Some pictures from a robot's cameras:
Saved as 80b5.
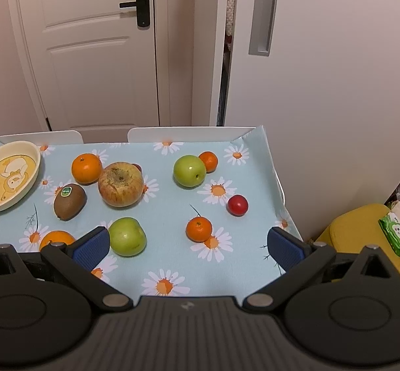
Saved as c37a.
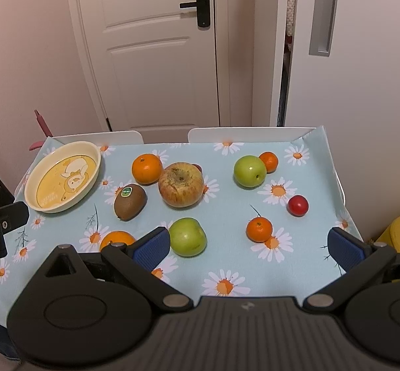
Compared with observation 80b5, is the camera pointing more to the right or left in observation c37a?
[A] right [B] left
[B]
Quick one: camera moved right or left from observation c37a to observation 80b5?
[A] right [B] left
[A]
